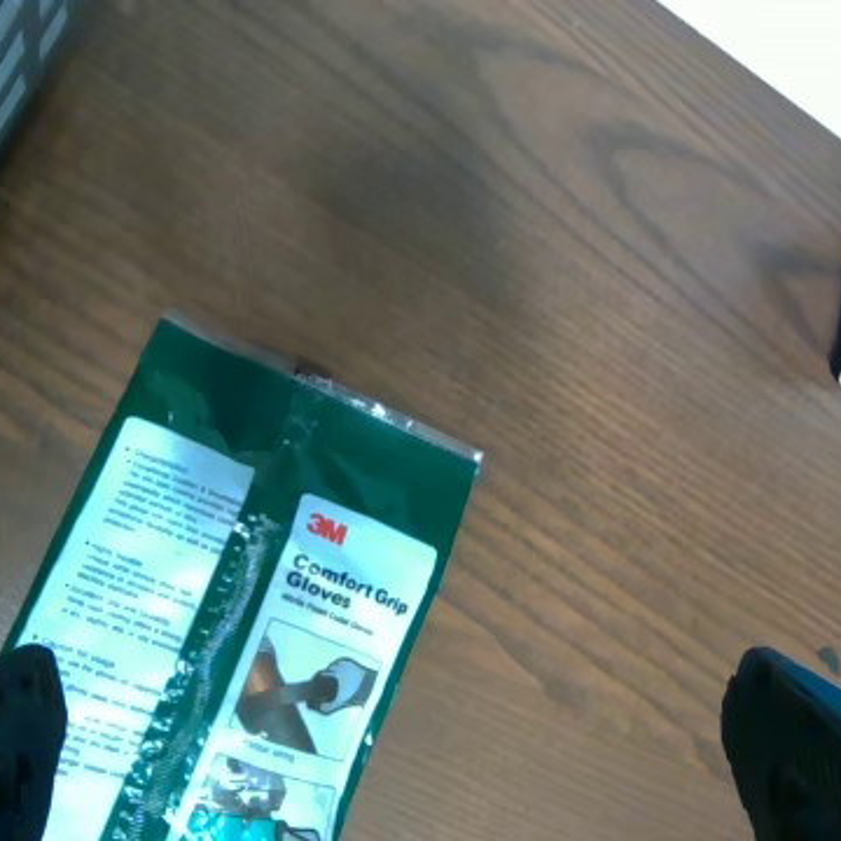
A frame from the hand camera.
How much lateral travel brings the tool tip in line with the package in millimeters?
Answer: 54 mm left, approximately.
By how much should the gripper move forward to bring its tips level with the package in millimeters?
Answer: That'd be 143 mm.
